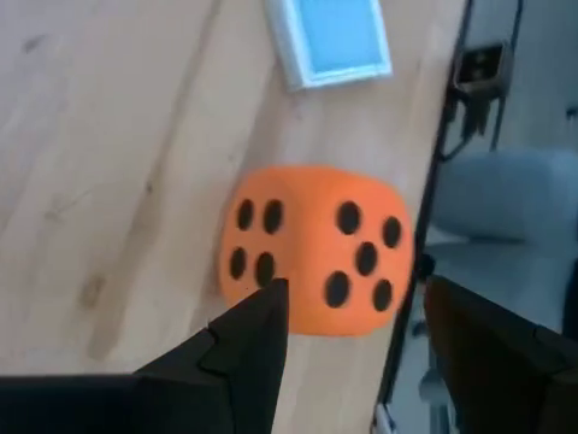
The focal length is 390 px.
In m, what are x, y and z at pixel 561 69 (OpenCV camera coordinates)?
(2.033, -1.101, 2.746)

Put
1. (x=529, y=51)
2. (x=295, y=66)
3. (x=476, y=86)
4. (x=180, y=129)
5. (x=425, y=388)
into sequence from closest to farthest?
(x=180, y=129)
(x=295, y=66)
(x=476, y=86)
(x=425, y=388)
(x=529, y=51)

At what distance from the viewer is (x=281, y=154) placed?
0.252 m

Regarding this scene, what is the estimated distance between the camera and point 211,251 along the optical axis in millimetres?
224

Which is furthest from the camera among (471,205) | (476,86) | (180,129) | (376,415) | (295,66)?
(471,205)

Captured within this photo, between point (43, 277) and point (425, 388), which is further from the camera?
point (425, 388)

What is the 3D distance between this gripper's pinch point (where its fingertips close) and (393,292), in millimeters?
97

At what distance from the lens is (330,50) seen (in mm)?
250

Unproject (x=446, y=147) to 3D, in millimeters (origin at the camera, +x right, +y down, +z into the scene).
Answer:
(152, -67, 367)

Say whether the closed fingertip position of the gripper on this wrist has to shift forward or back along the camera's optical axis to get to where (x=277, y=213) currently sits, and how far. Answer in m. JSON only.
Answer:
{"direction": "forward", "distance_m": 0.074}

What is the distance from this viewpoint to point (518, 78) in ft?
7.590

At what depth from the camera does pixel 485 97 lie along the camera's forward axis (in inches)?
13.45

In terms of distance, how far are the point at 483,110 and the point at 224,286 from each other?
28.3cm

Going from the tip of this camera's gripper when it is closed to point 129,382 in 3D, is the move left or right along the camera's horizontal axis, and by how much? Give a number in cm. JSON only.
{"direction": "left", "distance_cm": 3.3}

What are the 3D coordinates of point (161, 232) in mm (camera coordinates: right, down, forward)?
(-65, 8, 207)

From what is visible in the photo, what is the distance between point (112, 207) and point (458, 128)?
1.015 feet

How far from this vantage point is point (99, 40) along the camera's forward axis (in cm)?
18.7

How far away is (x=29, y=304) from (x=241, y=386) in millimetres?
150

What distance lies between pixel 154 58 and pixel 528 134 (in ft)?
9.130

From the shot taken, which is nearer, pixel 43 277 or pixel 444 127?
pixel 43 277

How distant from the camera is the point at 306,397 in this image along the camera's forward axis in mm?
269

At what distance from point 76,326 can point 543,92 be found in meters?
3.150

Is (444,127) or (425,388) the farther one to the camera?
(425,388)

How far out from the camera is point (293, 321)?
6.75 inches

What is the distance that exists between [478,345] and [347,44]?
233mm

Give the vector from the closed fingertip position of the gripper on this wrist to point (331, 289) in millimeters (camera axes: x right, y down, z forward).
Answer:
(0, 12, 62)

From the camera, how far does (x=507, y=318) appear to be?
0.240 ft
